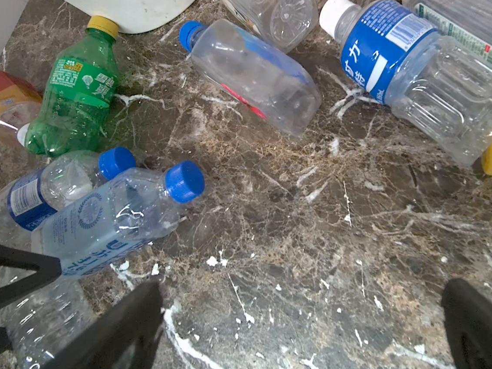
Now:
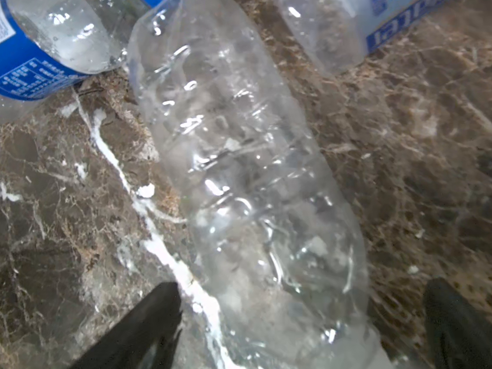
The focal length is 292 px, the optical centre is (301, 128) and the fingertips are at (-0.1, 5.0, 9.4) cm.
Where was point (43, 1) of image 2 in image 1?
[60, 183]
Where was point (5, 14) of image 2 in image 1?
[38, 194]
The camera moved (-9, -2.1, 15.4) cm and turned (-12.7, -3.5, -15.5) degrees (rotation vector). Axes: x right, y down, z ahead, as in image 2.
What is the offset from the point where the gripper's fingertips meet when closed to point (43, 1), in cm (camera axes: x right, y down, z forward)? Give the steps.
In image 1: (60, 183)
Lens distortion: small, but non-square pixels can throw off triangulation
Depth by eye ≈ 13.6 cm
Right of the camera ≈ -12.1 cm
Down from the camera ≈ -5.6 cm
Offset = (right, down, depth) − fingertips = (-12.1, -5.6, 13.6) − (-0.1, 5.0, 9.4) = (-12.0, -10.6, 4.2) cm
Between the fingers? no
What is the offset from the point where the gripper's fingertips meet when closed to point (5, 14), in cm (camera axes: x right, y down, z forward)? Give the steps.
In image 1: (38, 194)
Lens distortion: small
With the camera's turn undone = (38, 194) rotated by (12.7, 3.5, 15.5) degrees = (69, 61)
Shift in x = 69 − 5 = 64 px
Pixels from centre = 69 − 301 = -232 px
Depth = (focal length × move right − pixels from centre × move ahead) ÷ shift = (292 × (-9) − (-232) × 15.4) ÷ 64 = (-2628 − (-3572.8)) ÷ 64 = 944.8 ÷ 64 = 14.8 cm
Right of the camera ≈ -15.1 cm
Down from the camera ≈ -5.4 cm
Offset = (right, down, depth) − fingertips = (-15.1, -5.4, 14.8) − (-0.1, 5.0, 9.4) = (-15.0, -10.4, 5.4) cm
Between the fingers? no
